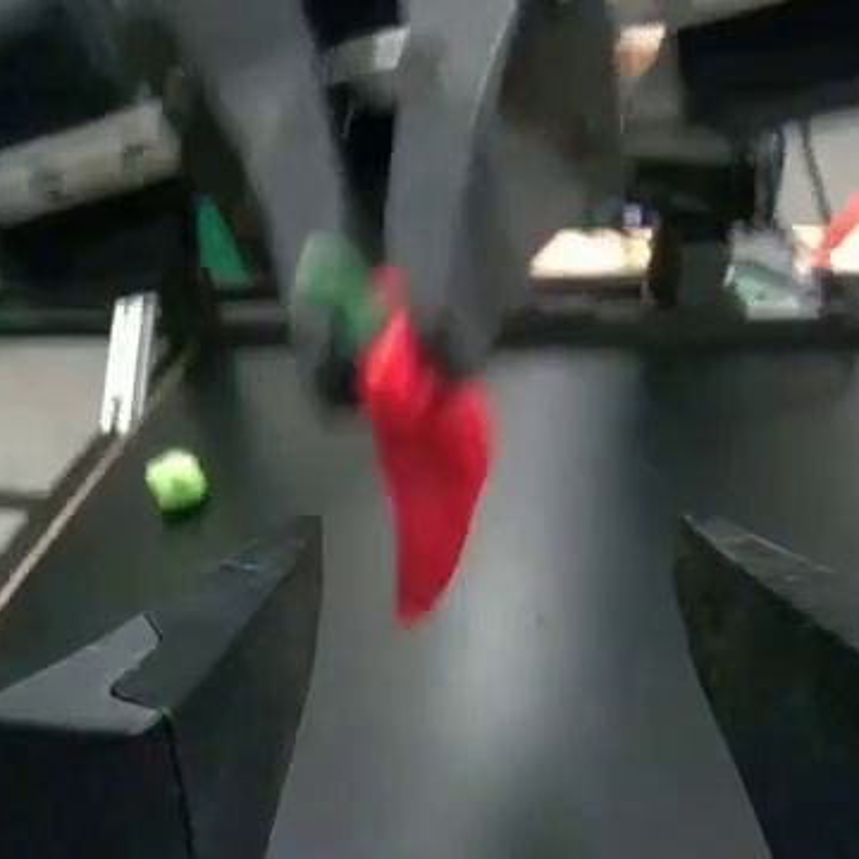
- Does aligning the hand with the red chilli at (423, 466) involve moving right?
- Nope.
